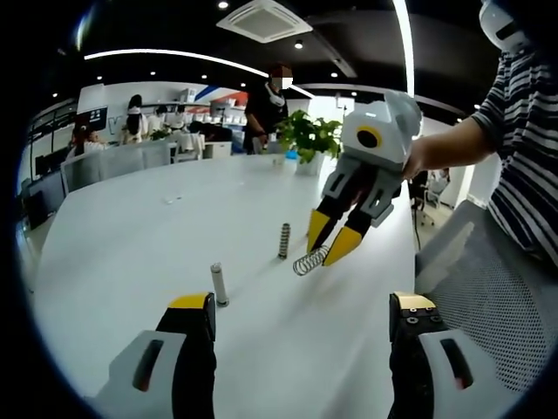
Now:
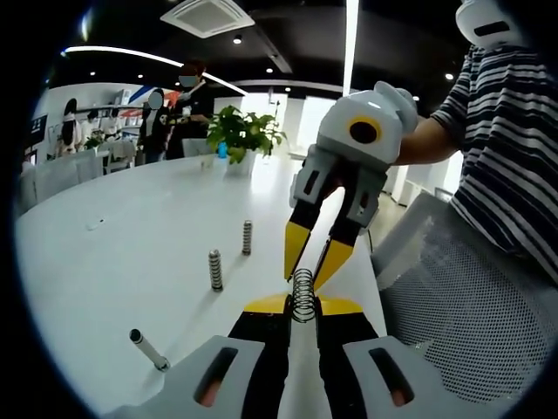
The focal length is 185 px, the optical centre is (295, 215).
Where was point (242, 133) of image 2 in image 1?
[312, 136]
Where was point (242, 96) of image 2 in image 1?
[310, 99]
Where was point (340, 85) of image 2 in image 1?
[404, 90]
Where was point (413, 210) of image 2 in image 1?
[456, 214]
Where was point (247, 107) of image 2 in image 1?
[315, 110]
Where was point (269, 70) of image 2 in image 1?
[334, 74]
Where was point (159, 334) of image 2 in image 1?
[226, 282]
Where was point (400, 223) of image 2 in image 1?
[444, 225]
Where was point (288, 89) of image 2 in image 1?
[354, 93]
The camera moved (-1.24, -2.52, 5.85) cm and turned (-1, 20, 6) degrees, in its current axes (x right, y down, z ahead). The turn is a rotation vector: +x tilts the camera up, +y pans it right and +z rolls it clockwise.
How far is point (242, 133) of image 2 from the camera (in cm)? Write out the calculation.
Same point in image 1: (312, 136)
Lens distortion: too large to triangulate
Depth ~ 71.4 cm
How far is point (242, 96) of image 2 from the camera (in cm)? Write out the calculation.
Same point in image 1: (310, 99)
Lens distortion: too large to triangulate
Depth ~ 419.7 cm
